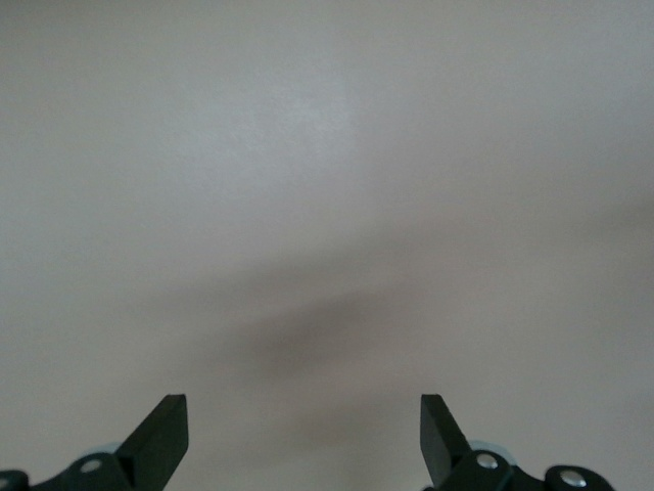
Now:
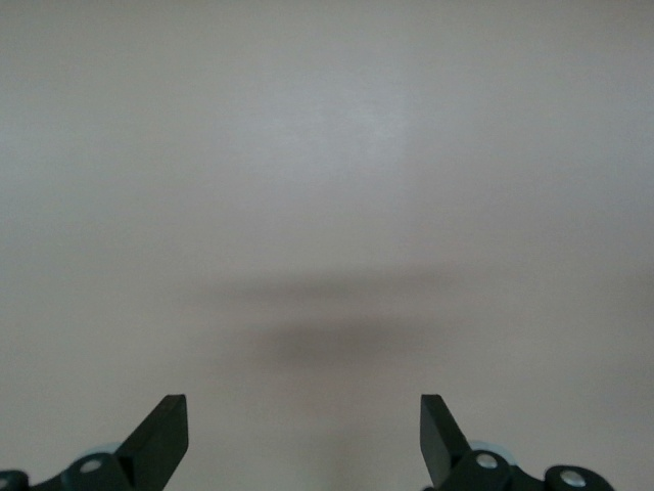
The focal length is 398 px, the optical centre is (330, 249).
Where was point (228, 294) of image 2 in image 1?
[200, 340]
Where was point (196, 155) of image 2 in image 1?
[128, 195]
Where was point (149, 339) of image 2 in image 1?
[121, 410]
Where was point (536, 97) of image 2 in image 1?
[485, 59]
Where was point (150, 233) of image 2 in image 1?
[95, 294]
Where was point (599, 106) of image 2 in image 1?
[550, 57]
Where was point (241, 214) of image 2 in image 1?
[194, 249]
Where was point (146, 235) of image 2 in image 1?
[90, 297]
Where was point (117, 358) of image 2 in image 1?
[88, 441]
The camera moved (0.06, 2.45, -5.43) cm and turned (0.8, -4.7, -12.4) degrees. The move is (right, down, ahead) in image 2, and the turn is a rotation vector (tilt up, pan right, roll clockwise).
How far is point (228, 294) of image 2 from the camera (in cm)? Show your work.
Match in image 1: (200, 340)
Lens distortion: small
Corrected for the turn = (200, 340) rotated by (-0.8, 4.7, 12.4) degrees = (218, 318)
Parallax in y = 318 - 294 = 24 px
Pixels from centre = 318 - 249 = 69 px
Depth = (focal length × move down - pixels from centre × move ahead) / parallax = (398 × 2.45 - 69 × (-5.43)) / 24 = (975.1 - (-374.67)) / 24 = 1349.77 / 24 = 56.2 cm
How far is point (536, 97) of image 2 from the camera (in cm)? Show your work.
Match in image 1: (485, 59)
Lens distortion: small
Corrected for the turn = (485, 59) rotated by (-0.8, 4.7, 12.4) degrees = (561, 101)
Parallax in x = 561 - 536 = 25 px
Pixels from centre = 561 - 330 = 231 px
Depth = (focal length × move right - pixels from centre × move ahead) / parallax = (398 × 0.06 - 231 × (-5.43)) / 25 = (23.88 - (-1254.33)) / 25 = 1278.21 / 25 = 51.1 cm
